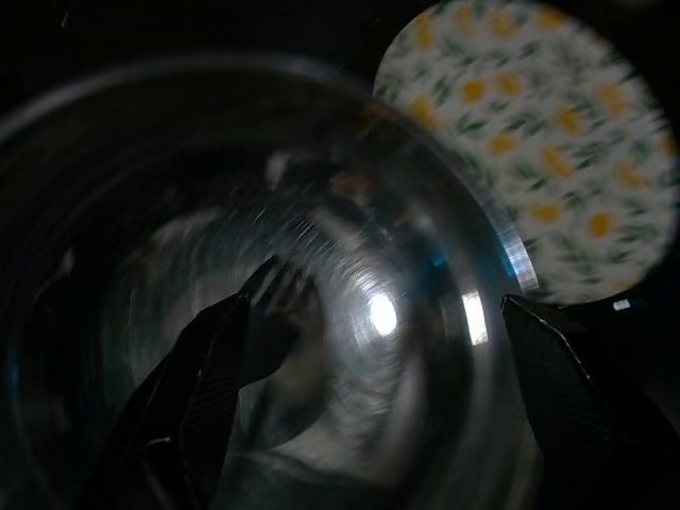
[INFO] more distant of the fork at pixel <278, 289> / point <380, 38>: Point <380, 38>.
[INFO] farther object (point <536, 216> | point <590, 407>): Point <536, 216>.
[INFO] camera depth of point <398, 70>: 243 millimeters.
[INFO] point <530, 129> compared to point <213, 401>, nearer: Point <213, 401>.
[INFO] point <231, 376> depth from viewpoint: 90 millimeters.
[INFO] real distance the fork at pixel <278, 289> to point <536, 216>: 152 millimeters.
